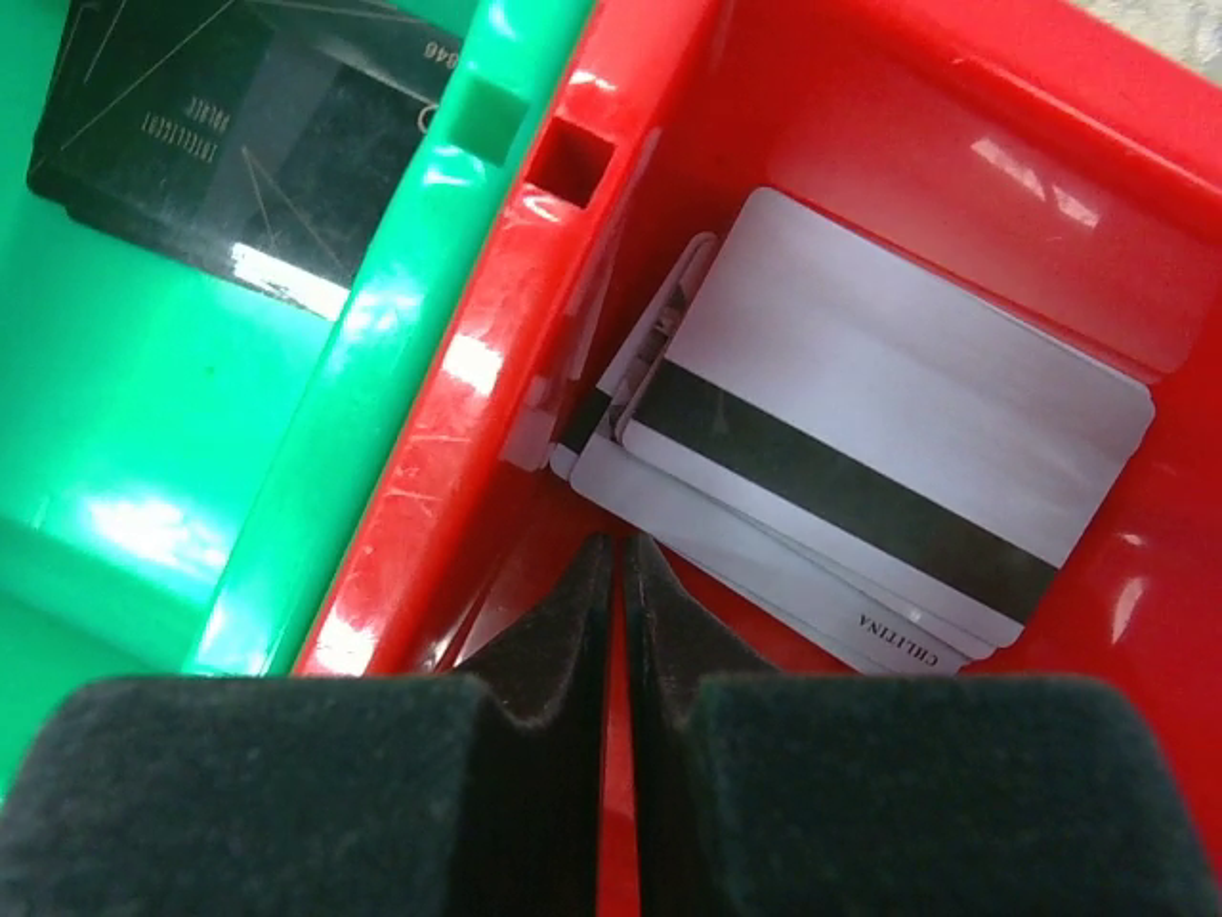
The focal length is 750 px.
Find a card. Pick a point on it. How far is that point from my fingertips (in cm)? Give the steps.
Where the fingertips would meet: at (617, 548), depth ≈ 15.0 cm
Card: at (842, 396), depth ≈ 13.4 cm
Ahead = object depth − fingertip depth = 13.4 − 15.0 = -1.6 cm
Right of the fingertips ≈ 4.0 cm
Down from the fingertips ≈ -2.9 cm
Distance = √(ahead² + right² + down²) = √((-1.6)² + 4.0² + (-2.9)²) = 5.2 cm
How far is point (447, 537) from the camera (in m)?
0.079
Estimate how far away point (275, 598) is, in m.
0.082
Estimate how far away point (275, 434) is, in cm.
15.3
